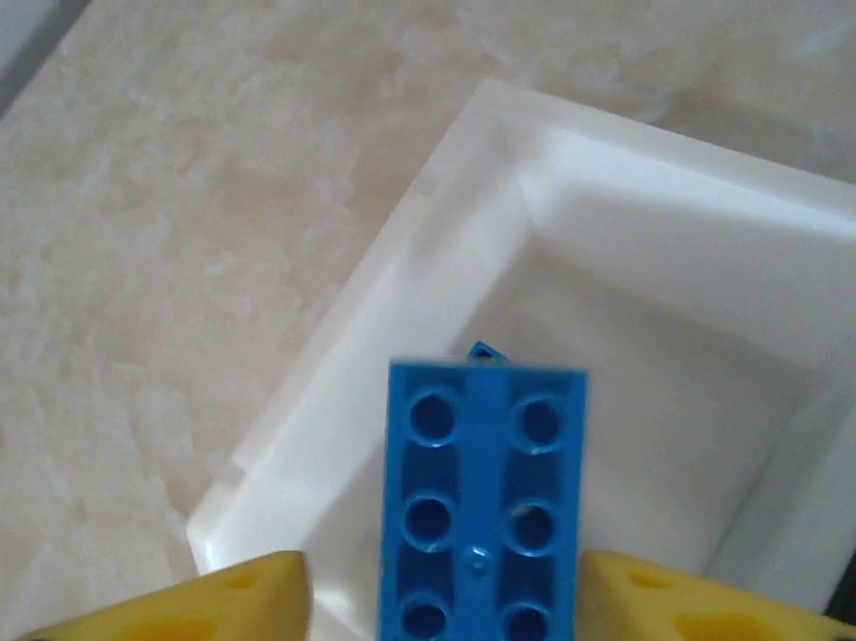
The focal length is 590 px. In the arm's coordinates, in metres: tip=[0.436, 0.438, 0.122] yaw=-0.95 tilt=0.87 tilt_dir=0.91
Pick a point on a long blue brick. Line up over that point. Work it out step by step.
Long blue brick: pixel (480, 517)
Where the gripper would land: (444, 581)
Error right in the image ≈ 0.009 m
Error up in the image ≈ 0.009 m
Image right, in the arm's axes = (cos(yaw), sin(yaw)) = (cos(-0.95), sin(-0.95)) = (0.582, -0.813)
Image up, in the arm's axes = (-sin(yaw), cos(yaw)) = (0.813, 0.582)
Move = error right * image right + error up * image up = 0.009 * (0.582, -0.813) + 0.009 * (0.813, 0.582) = (0.013, -0.002) m
Goal = tip + move = (0.436, 0.438) + (0.013, -0.002) = (0.449, 0.436) m
Distance to move = sqrt(0.013^2 + (-0.002)^2) = 0.013 m
Already lined up (within 0.02 m)? 0.013 < 0.02, so yes
